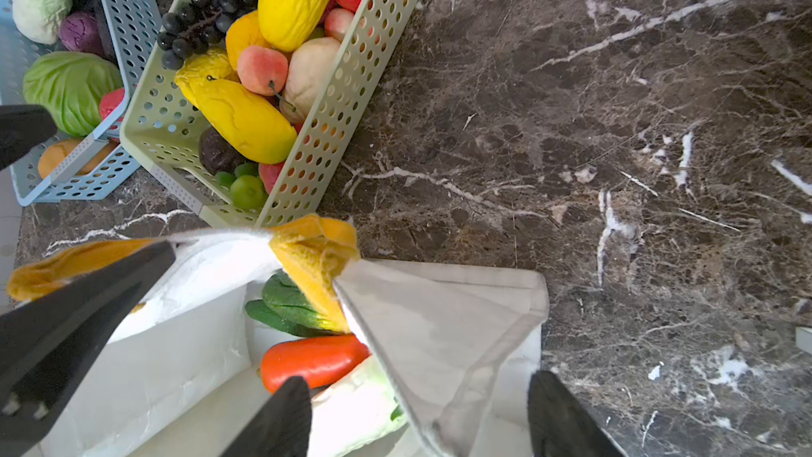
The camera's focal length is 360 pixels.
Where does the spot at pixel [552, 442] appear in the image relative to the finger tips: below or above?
In the image, the spot at pixel [552, 442] is below the finger tips.

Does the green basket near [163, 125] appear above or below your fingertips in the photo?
In the photo, the green basket near [163, 125] is above the fingertips.

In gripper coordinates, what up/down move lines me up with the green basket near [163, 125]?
Move the gripper 37 mm down.

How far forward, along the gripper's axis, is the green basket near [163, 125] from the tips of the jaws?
Looks like 329 mm.

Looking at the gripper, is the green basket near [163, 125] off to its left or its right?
Confirmed: left.

